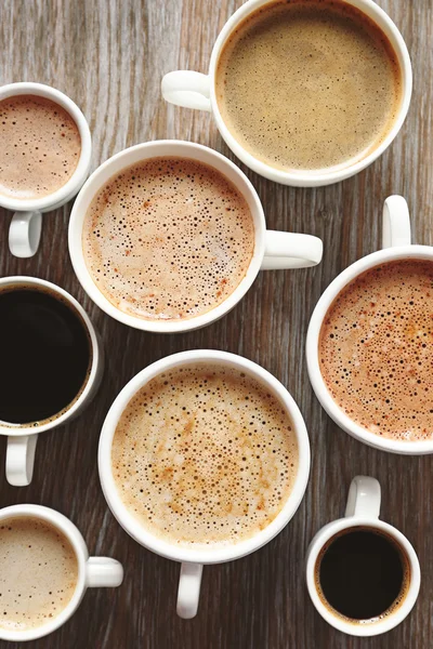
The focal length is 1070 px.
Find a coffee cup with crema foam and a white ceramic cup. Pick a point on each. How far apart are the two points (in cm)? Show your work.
Coffee cup with crema foam: at (202, 462), depth ≈ 49.7 cm
White ceramic cup: at (189, 553), depth ≈ 48.5 cm
Offset across the image ≈ 4.0 cm
Depth offset = 49.7 - 48.5 = 1.2 cm
Straight-line distance = √(offset across the image² + depth offset²) = √(4.0² + 1.2²) = 4.2 cm
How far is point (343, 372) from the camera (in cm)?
50.1
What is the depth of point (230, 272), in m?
0.507
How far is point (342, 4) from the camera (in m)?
0.517
